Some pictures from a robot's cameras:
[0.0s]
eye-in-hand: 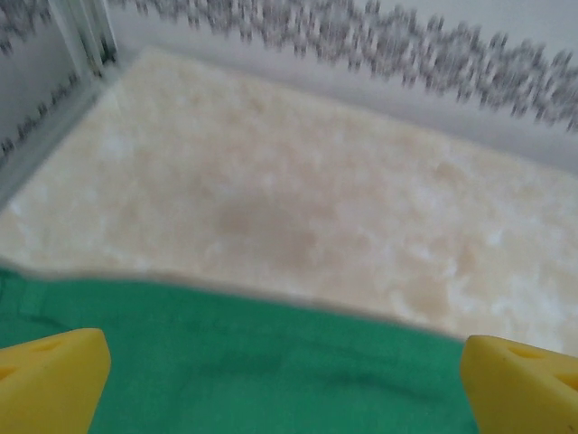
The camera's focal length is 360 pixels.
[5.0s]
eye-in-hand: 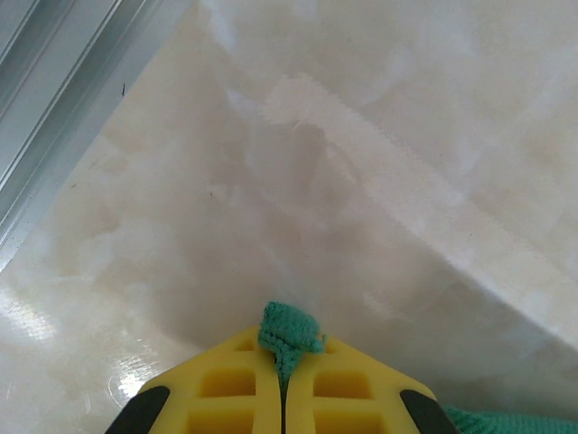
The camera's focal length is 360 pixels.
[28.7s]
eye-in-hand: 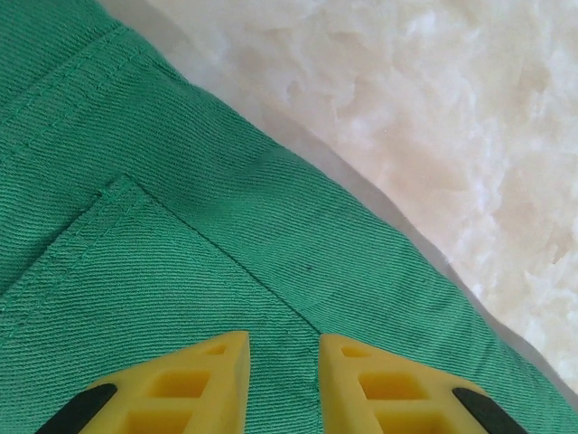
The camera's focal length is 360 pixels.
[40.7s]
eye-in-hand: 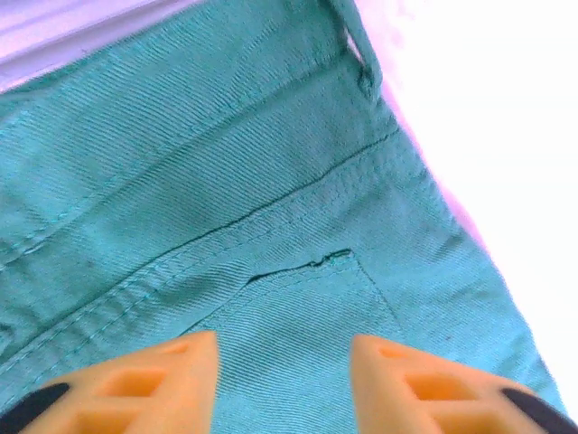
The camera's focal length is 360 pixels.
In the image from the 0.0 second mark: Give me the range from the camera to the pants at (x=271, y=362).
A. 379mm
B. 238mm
B.
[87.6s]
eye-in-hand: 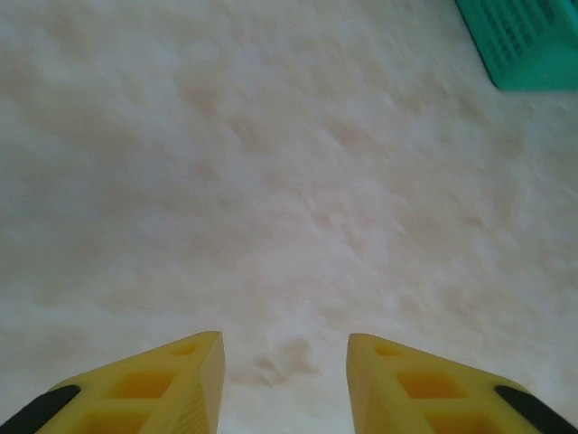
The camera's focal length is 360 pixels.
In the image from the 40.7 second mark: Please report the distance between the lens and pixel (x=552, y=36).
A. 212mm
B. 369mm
A.
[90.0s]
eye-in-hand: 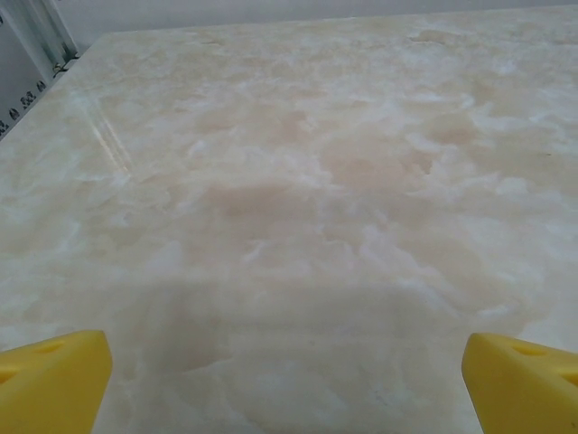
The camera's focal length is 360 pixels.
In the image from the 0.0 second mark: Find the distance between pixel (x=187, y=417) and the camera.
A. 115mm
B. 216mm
B.
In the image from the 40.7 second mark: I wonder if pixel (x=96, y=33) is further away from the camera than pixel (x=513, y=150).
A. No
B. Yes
A.
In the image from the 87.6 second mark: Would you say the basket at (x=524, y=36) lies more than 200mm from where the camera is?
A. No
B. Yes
B.
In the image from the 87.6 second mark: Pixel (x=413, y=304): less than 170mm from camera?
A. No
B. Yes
A.
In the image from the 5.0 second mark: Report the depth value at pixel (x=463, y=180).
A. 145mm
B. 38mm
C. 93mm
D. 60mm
C.
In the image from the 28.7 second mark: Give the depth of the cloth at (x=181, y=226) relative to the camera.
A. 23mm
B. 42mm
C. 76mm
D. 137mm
D.
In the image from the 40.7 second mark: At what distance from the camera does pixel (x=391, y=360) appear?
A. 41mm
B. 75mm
B.
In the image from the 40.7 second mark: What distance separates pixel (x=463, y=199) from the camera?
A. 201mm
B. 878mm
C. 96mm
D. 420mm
A.
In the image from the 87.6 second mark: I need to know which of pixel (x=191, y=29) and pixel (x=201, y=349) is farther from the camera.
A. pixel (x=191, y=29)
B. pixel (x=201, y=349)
A.
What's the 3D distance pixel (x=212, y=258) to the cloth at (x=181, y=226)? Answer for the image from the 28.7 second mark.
17mm
